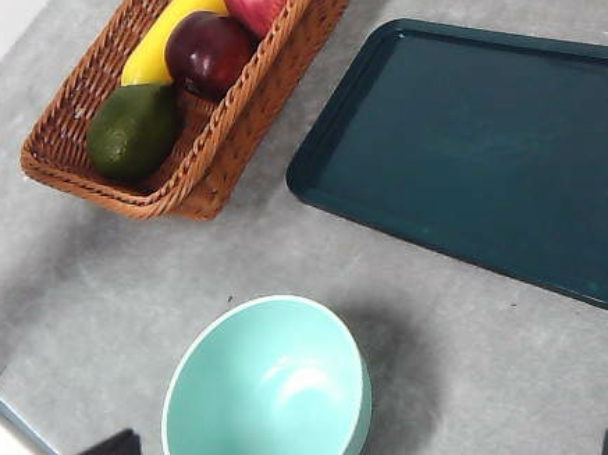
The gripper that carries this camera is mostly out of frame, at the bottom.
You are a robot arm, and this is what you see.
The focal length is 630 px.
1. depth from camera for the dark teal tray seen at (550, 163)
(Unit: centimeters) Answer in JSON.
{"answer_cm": 38.2}
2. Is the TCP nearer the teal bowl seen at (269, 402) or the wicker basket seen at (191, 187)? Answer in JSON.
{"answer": "teal bowl"}
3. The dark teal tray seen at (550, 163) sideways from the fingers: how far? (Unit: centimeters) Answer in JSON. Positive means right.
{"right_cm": 10.8}
